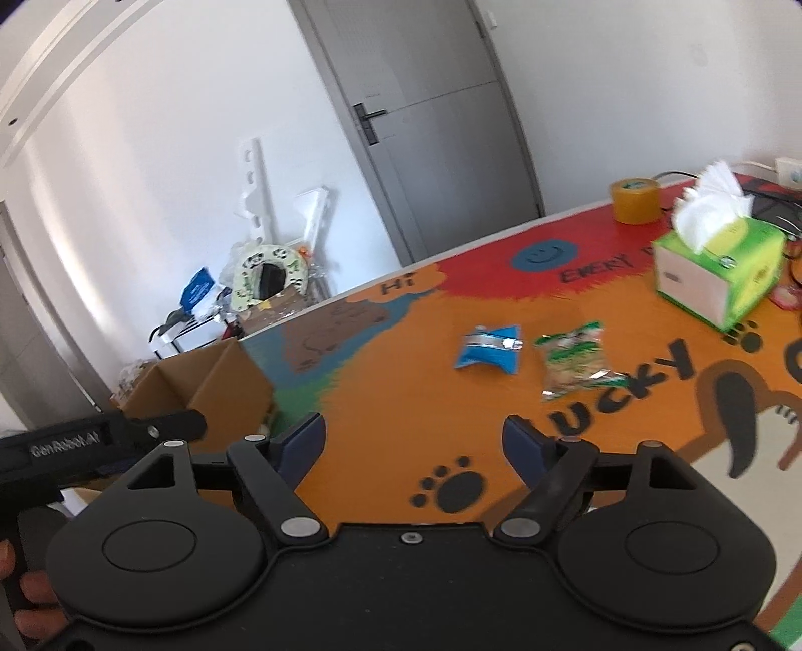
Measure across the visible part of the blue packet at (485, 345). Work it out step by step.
Actual size ≈ 5.3 cm
Edges: (463, 343), (520, 350)
Apparent size = √((520 − 463)² + (350 − 343)²) = 57 px
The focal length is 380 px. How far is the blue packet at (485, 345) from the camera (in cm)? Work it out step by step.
Distance = focal length × actual size ÷ apparent size = 380 × 5.3 ÷ 57 = 35.3 cm
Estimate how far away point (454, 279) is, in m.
0.511
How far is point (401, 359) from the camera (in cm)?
40.1
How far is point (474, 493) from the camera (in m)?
0.237
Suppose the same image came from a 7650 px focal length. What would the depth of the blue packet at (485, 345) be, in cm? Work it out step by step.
Distance = focal length × actual size ÷ apparent size = 7650 × 5.3 ÷ 57 = 711.3 cm
